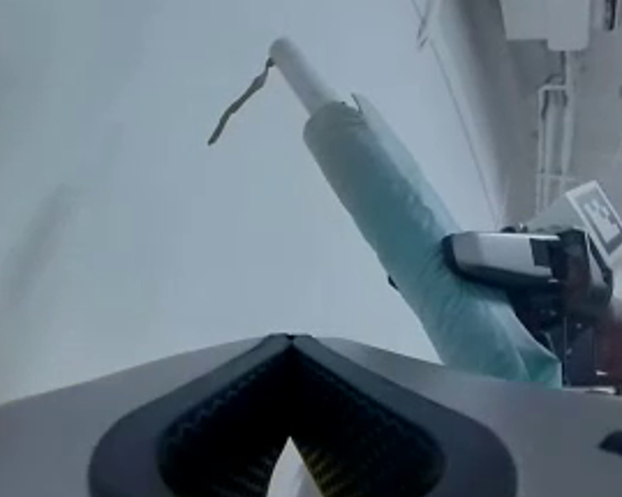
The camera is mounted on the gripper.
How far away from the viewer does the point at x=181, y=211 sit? The point at x=181, y=211 sits about 21.2 in away.
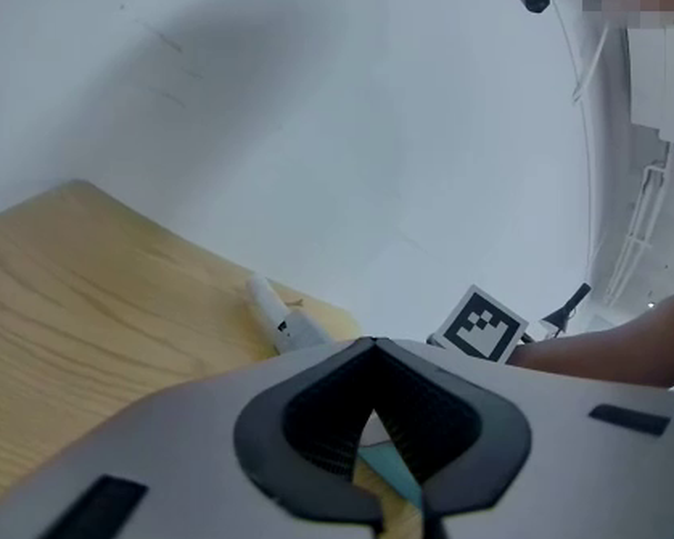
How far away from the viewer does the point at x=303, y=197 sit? The point at x=303, y=197 sits about 17.4 in away.
